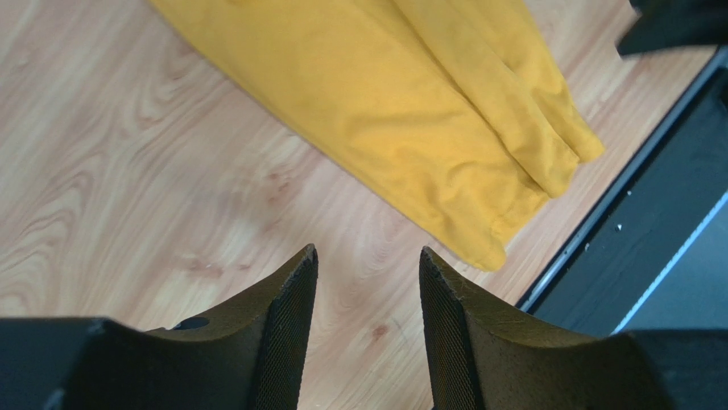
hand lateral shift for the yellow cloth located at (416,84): Right: 3.6 cm.
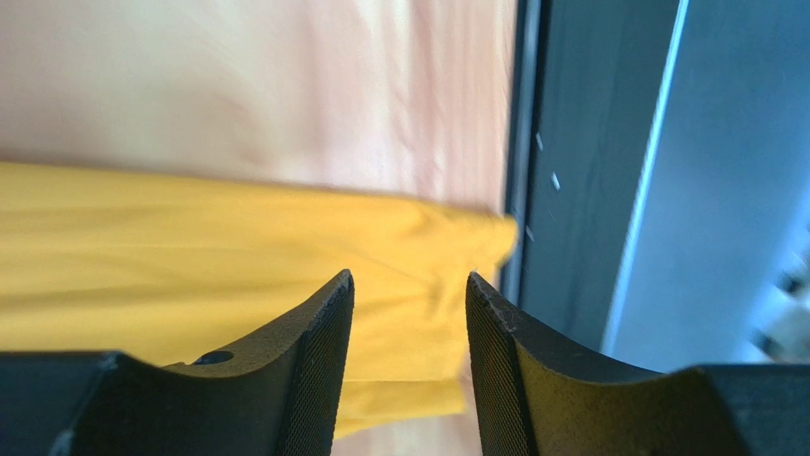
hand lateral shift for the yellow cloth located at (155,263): Left: 13.0 cm.
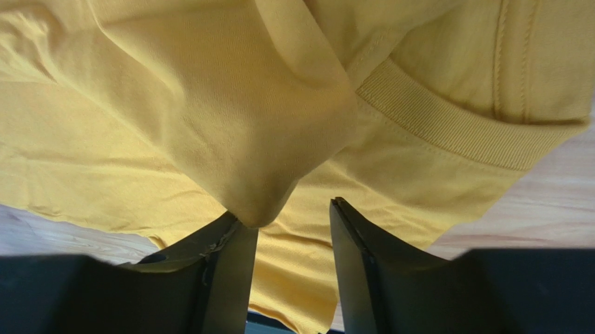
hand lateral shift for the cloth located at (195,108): Left: 3.7 cm.
